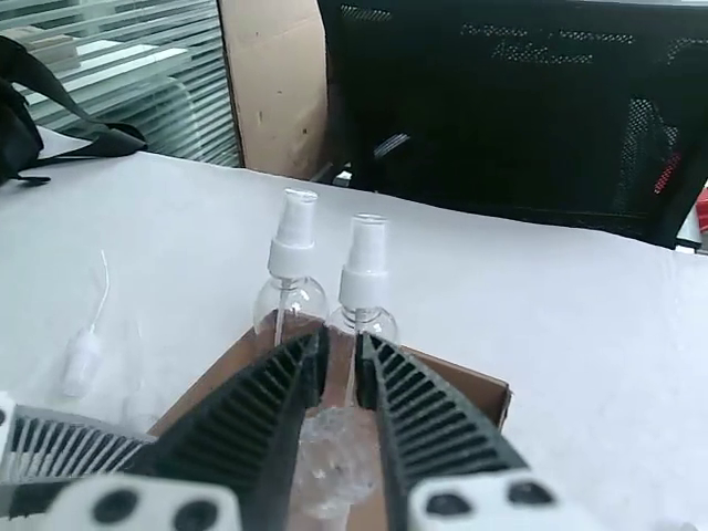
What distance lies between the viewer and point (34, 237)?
48.9 centimetres

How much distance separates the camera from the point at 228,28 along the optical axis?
1.071 metres

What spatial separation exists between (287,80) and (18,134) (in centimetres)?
84.9

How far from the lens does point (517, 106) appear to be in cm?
55.7

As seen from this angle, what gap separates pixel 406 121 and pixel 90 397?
466mm

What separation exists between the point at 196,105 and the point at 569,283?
35.36 inches

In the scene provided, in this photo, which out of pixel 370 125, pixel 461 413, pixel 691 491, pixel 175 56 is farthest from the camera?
pixel 175 56

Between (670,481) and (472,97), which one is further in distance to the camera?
(472,97)

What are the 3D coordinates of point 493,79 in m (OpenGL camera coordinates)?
(0.141, 0.203, -0.543)

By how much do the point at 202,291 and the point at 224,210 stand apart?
0.134 meters

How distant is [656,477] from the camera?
0.982 feet

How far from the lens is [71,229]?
0.501 meters

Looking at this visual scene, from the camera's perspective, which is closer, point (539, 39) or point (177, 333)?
point (177, 333)

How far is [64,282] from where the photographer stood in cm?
43.6

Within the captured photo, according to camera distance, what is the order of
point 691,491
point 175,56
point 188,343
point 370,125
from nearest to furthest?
1. point 691,491
2. point 188,343
3. point 370,125
4. point 175,56

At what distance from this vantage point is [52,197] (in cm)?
55.2

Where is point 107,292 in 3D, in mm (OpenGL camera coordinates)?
(-217, -23, -426)

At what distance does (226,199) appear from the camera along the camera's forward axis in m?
0.553

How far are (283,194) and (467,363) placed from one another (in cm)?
30.2

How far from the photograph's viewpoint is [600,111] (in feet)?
1.726

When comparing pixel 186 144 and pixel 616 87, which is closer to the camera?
pixel 616 87

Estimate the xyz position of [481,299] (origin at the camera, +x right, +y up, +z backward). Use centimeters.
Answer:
(10.1, -2.8, -42.6)

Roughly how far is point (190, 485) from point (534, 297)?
0.394 meters
